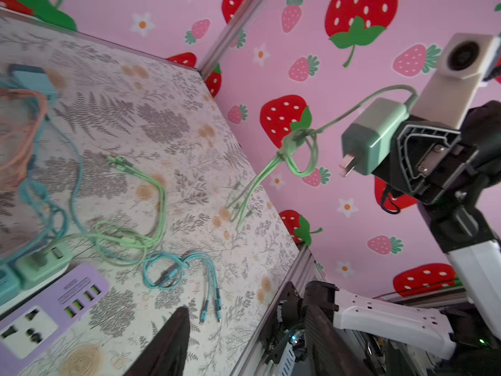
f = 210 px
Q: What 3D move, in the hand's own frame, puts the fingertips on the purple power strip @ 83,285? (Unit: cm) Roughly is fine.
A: 21 cm left, 12 cm down, 13 cm forward
